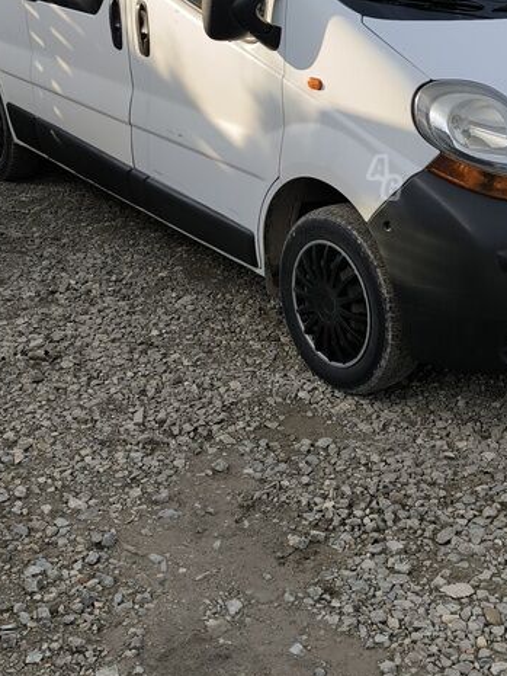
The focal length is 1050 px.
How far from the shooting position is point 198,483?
3.42 m

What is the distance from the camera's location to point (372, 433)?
3585mm

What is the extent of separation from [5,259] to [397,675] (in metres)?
3.39

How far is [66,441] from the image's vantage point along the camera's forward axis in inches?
146

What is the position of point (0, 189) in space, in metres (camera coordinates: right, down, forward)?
(-1.53, -0.91, 6.55)

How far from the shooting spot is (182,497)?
11.0 feet

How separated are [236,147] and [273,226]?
1.11ft

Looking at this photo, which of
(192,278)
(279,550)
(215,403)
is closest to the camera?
(279,550)

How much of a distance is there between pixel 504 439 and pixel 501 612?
2.74 ft

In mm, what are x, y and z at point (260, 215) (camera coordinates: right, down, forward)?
(26, -458, 3939)

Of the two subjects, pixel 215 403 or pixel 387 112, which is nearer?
pixel 387 112

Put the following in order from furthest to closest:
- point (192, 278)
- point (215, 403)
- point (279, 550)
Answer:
point (192, 278)
point (215, 403)
point (279, 550)

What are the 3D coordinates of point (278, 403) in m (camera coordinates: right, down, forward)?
(0.09, 0.23, 3.83)

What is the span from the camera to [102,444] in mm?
3668

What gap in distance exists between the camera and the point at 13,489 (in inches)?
136

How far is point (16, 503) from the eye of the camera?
338cm

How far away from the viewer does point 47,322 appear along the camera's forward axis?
4609 mm

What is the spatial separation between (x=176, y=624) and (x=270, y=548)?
0.38 m

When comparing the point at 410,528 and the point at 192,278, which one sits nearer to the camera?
the point at 410,528

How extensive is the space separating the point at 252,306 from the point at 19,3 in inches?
91.2

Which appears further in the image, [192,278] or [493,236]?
[192,278]

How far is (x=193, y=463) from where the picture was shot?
11.6ft

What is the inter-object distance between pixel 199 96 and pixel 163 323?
38.7 inches
